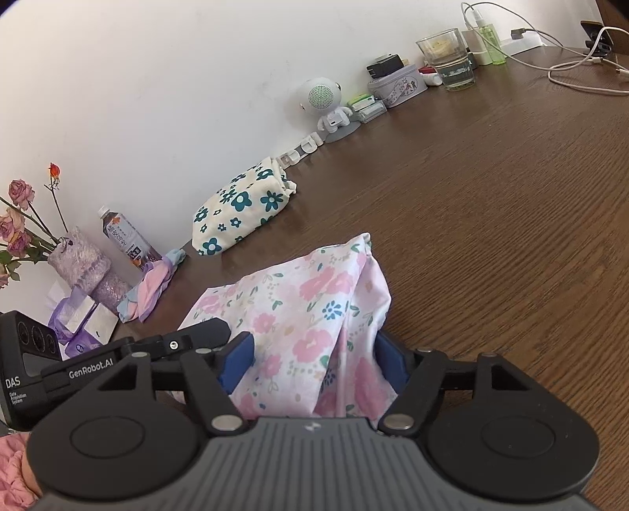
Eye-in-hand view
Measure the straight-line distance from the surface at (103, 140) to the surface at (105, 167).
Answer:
Just about 6.7 centimeters.
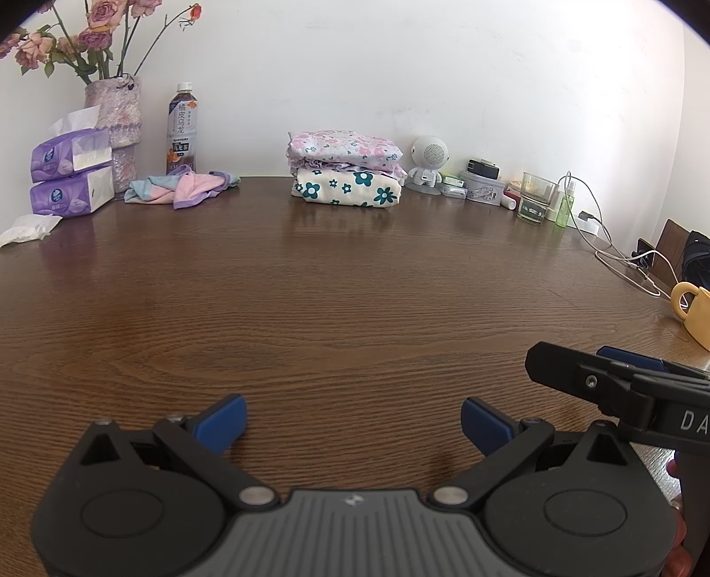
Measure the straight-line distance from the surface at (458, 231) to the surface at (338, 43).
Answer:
Just about 49.1 centimeters.
